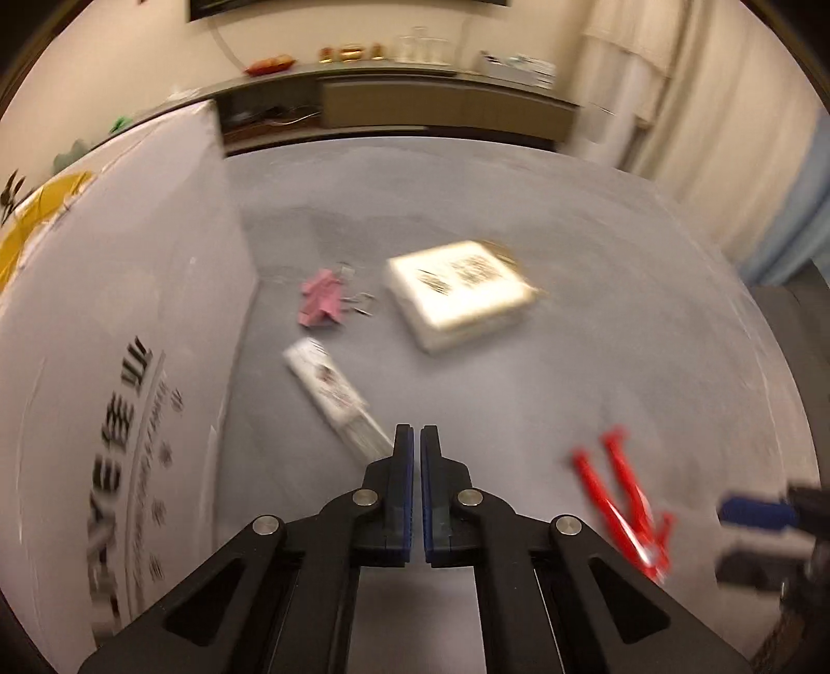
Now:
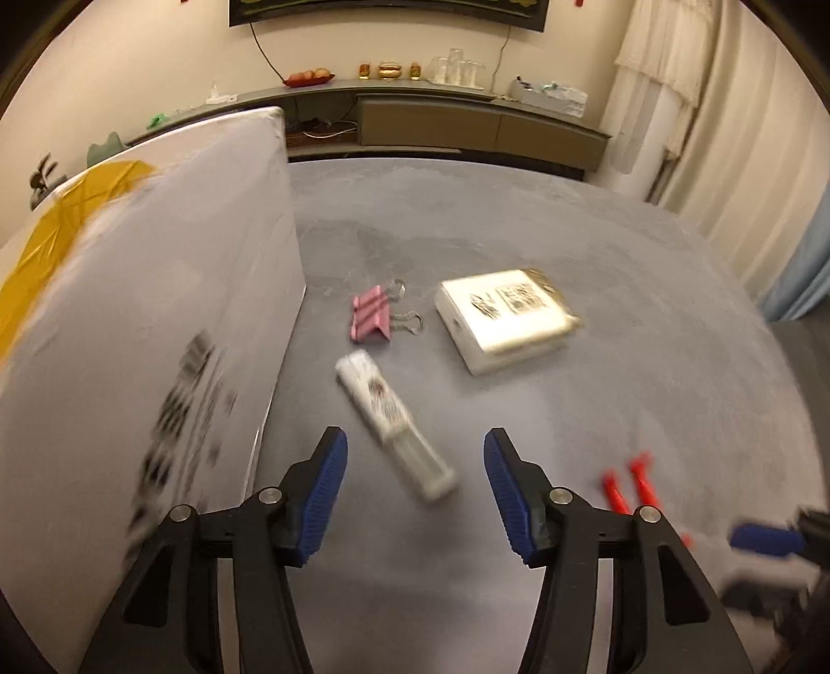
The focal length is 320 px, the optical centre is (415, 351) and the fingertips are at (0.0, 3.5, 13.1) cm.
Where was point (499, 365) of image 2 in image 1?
[456, 341]
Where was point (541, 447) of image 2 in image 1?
[504, 425]
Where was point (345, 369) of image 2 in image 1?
[293, 358]
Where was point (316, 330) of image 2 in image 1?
[270, 319]
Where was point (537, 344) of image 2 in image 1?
[495, 318]
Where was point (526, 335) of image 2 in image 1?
[481, 309]
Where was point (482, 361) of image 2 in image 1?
[436, 338]
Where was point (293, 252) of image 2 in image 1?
[238, 245]
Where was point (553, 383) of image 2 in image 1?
[516, 359]
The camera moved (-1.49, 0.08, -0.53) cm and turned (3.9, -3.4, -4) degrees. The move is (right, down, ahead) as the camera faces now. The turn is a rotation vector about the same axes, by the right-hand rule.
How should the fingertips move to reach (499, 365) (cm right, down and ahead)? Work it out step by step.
Same point in image 1: (456, 341)
Lens distortion: too large to triangulate
Depth by eye ≈ 17.0 cm
Right of the camera = (x − centre x) × depth / focal length = (499 − 415) × 17.0 / 320 = 4.5 cm
Down from the camera = (y − centre y) × depth / focal length = (365 − 351) × 17.0 / 320 = 0.7 cm
From the fingertips = (right, down, depth) − fingertips = (4.5, 0.7, 17.0) − (0.0, 3.5, 13.1) = (4.5, -2.8, 3.9) cm
Between the fingers? no
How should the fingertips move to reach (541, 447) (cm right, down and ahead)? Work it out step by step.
Same point in image 1: (504, 425)
Lens distortion: too large to triangulate
Depth by eye ≈ 15.0 cm
Right of the camera ≈ 6.5 cm
Down from the camera ≈ 5.0 cm
From the fingertips = (right, down, depth) − fingertips = (6.5, 5.0, 15.0) − (0.0, 3.5, 13.1) = (6.5, 1.5, 1.9) cm
Between the fingers? no
